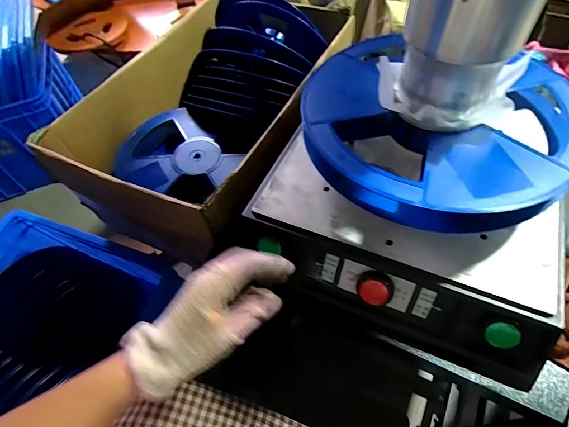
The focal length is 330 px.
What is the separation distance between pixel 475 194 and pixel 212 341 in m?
0.280

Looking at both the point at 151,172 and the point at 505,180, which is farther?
the point at 151,172

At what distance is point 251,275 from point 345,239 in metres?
0.144

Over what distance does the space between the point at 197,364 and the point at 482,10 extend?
15.45 inches

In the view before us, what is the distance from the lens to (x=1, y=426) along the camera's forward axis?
11.53 inches

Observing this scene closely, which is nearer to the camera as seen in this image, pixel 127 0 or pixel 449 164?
pixel 449 164

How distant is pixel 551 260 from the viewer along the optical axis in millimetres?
360

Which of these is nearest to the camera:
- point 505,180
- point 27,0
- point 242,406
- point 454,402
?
point 505,180

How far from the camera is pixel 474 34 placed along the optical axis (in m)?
0.300

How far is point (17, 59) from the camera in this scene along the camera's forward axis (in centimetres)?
125.2

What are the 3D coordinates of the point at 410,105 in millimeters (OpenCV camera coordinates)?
(142, -121, 370)

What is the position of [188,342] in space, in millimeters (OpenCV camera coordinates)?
(-81, 109, 284)

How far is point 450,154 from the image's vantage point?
0.349m

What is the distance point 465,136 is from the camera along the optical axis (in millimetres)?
358

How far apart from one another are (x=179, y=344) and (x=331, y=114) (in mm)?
294

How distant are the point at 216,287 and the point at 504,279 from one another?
311 mm

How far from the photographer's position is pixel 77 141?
2.214ft

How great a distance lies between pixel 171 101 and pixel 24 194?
130.2 centimetres

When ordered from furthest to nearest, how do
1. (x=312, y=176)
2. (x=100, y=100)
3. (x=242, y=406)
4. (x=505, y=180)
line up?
1. (x=100, y=100)
2. (x=242, y=406)
3. (x=312, y=176)
4. (x=505, y=180)

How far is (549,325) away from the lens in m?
0.330

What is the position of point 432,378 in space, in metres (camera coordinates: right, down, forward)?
(0.446, 0.498, 0.972)

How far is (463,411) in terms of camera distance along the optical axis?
82.4 centimetres
